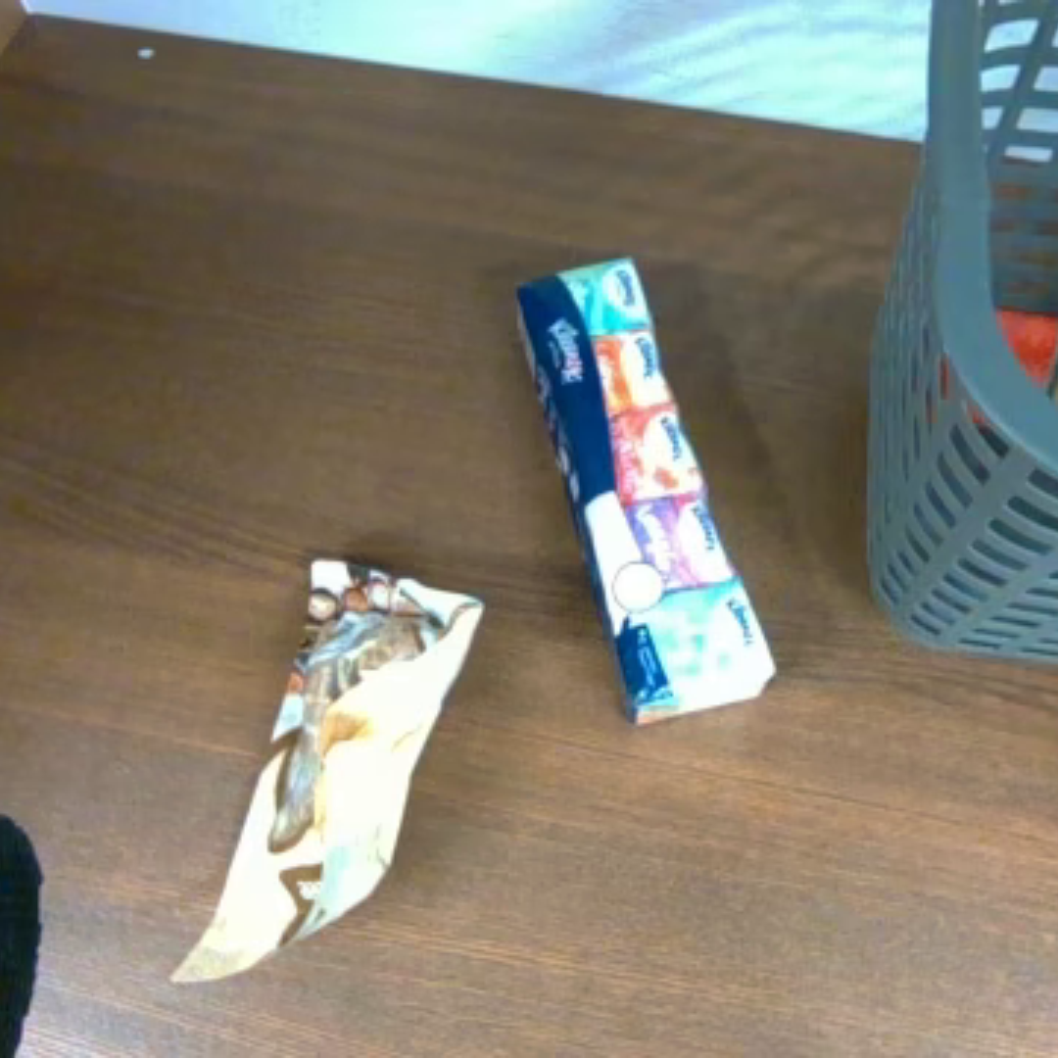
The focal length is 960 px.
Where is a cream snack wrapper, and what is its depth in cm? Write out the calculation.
Pixel: (389, 630)
Endpoints: (274, 951), (399, 581)
Size in pixels = sqrt((399 - 274)^2 + (951 - 581)^2) = 391 px
Real size ≈ 18.3 cm
Distance from the camera = focal length * real size / size in pixels = 960 * 18.3 / 391 = 44.9 cm
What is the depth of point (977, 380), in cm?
28.0
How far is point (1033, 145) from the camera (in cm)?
48.9
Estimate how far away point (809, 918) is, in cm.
47.7
